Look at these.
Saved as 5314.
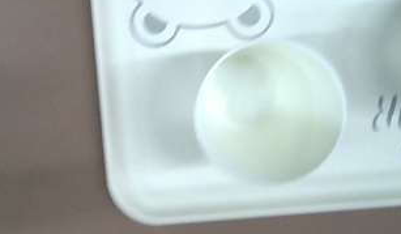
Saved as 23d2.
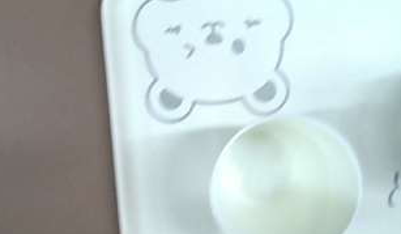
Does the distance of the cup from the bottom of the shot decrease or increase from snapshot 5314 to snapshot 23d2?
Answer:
Decrease
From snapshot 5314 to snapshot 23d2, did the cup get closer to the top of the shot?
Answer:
No
